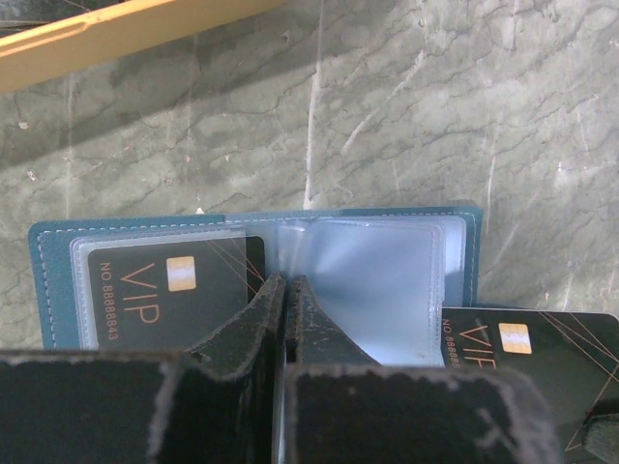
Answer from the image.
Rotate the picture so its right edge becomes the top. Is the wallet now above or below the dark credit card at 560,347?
below
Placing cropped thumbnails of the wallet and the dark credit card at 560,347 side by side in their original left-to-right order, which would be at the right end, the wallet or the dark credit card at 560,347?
the dark credit card
